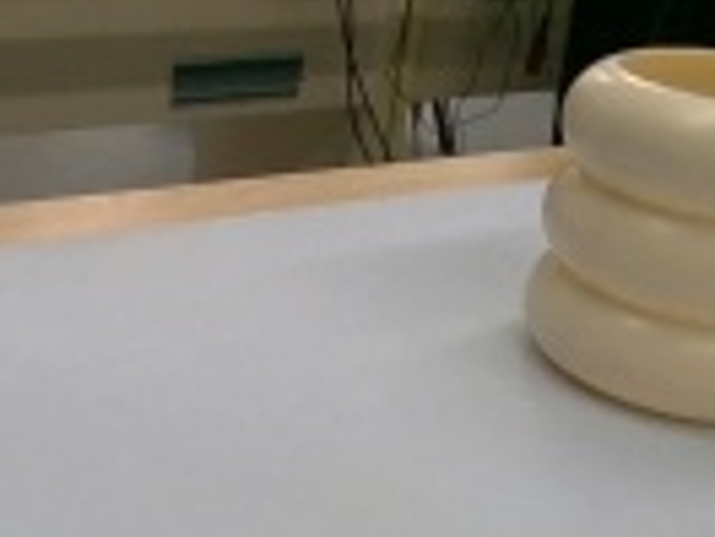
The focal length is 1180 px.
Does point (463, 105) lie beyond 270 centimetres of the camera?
no
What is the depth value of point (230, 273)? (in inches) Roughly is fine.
approx. 18 inches
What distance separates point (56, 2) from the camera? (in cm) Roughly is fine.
approx. 151 centimetres
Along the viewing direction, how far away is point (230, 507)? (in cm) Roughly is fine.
approx. 32 centimetres
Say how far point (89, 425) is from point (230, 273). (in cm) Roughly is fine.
approx. 13 centimetres
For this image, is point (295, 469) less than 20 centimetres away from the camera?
no
